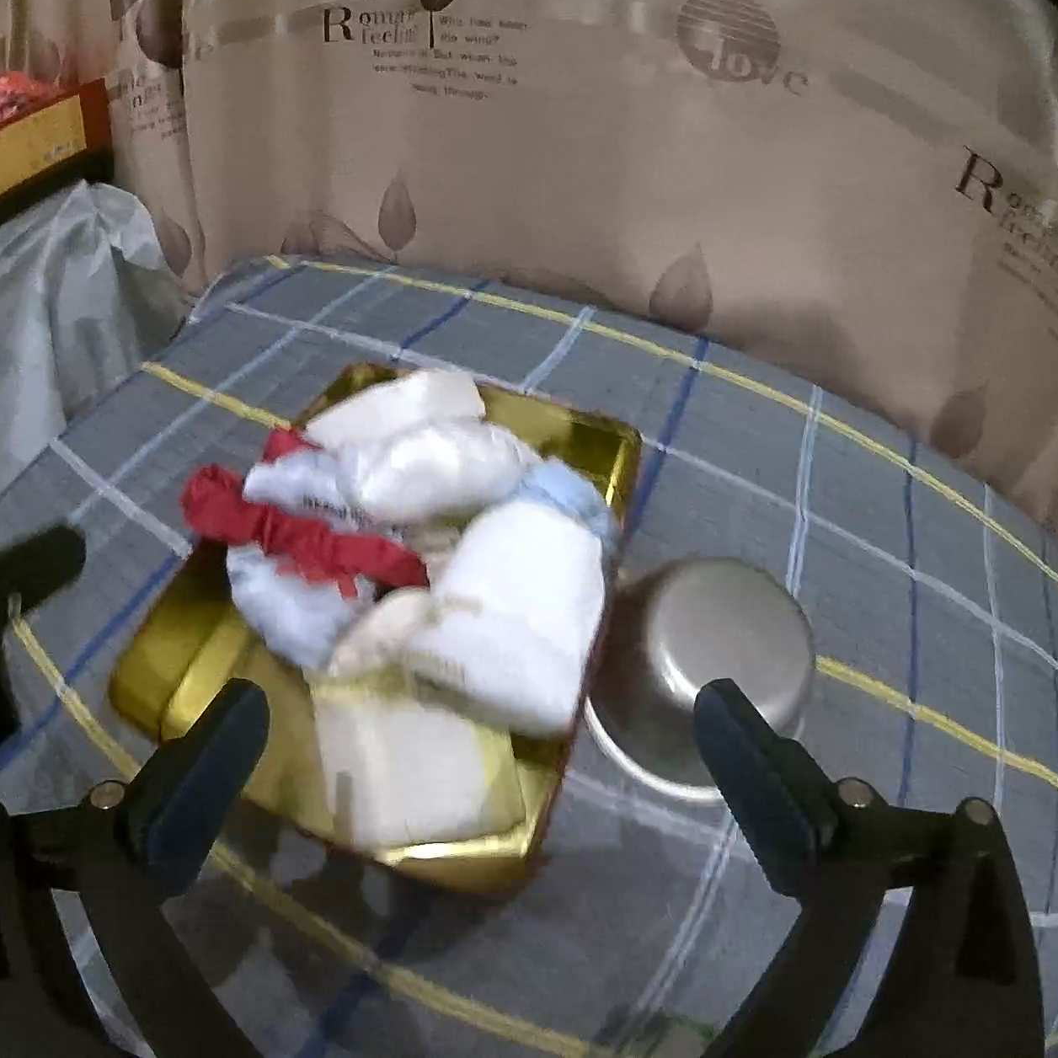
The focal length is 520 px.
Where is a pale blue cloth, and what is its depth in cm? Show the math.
Position in the image: (574, 494)
Edges: (522, 479), (614, 521)
Apparent span = sqrt((614 - 522)^2 + (521 - 479)^2) = 101 px
Real span ≈ 4.7 cm
Distance from the camera = focal length * real span / apparent span = 520 * 4.7 / 101 = 24.2 cm
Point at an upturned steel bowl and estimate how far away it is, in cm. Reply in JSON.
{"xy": [716, 646], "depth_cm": 19.7}
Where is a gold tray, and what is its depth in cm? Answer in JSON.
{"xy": [147, 679], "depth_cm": 18.7}
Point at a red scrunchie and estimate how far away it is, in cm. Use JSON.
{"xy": [307, 542], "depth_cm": 20.6}
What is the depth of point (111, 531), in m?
0.268
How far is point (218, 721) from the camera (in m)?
0.082
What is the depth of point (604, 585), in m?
0.200
